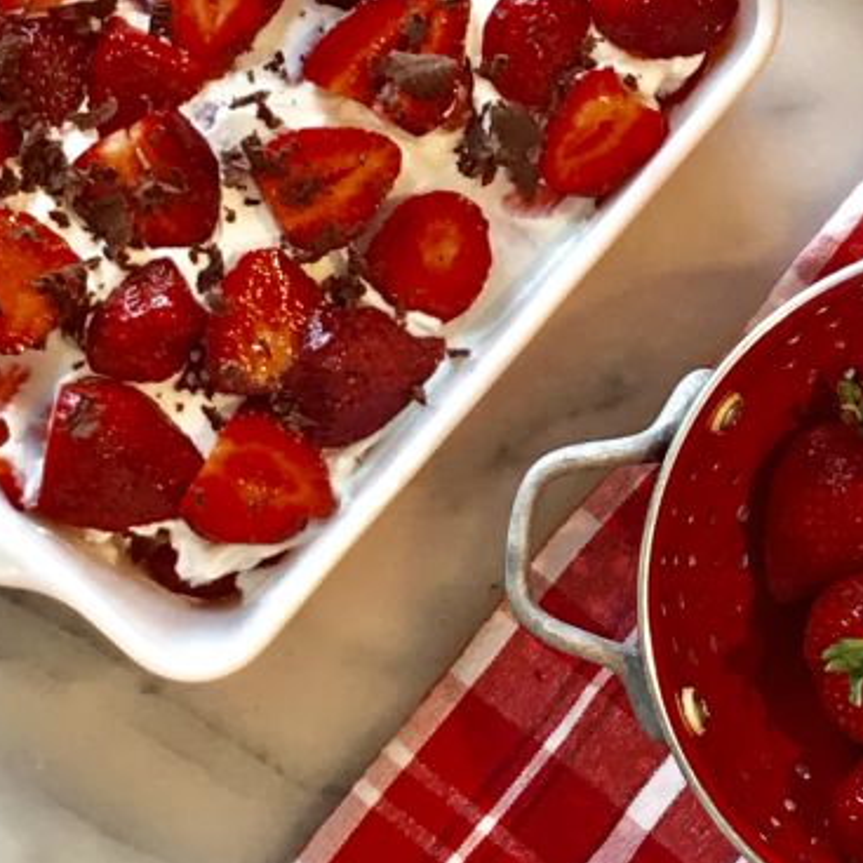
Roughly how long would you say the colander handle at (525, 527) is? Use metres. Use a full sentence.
In real life, the colander handle at (525, 527) is about 0.058 m long.

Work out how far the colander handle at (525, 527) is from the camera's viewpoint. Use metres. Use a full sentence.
The scene depth at the colander handle at (525, 527) is 0.605 m.

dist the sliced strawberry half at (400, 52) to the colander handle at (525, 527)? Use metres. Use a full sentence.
The estimated distance from the colander handle at (525, 527) to the sliced strawberry half at (400, 52) is 0.108 m.

